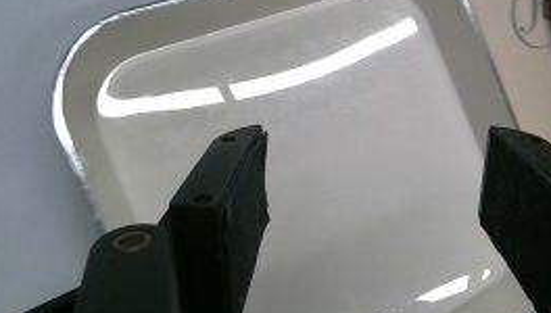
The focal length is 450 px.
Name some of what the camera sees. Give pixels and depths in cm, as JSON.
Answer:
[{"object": "shiny square metal plate", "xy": [326, 113], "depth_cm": 17.2}]

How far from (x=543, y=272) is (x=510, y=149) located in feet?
0.083

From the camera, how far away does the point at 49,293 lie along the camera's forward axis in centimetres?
14.9

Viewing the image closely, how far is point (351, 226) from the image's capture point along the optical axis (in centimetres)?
17.0

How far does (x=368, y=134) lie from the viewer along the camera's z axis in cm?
17.5

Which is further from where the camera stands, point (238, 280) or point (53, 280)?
point (53, 280)

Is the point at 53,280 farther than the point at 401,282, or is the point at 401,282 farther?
the point at 401,282

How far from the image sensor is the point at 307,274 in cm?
16.4

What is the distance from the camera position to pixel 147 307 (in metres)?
0.059

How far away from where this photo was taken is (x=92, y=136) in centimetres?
15.4

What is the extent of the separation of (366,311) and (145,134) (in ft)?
0.333

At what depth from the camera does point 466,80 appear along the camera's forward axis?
7.12 inches

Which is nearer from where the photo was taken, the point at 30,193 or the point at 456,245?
the point at 30,193

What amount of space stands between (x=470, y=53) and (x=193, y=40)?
0.359ft

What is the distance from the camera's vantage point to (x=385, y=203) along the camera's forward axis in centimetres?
17.3

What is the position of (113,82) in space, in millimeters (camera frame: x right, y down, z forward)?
(-53, -25, 157)

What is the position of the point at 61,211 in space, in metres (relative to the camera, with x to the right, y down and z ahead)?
(-0.067, 0.017, 0.151)

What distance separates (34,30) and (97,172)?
5.0cm
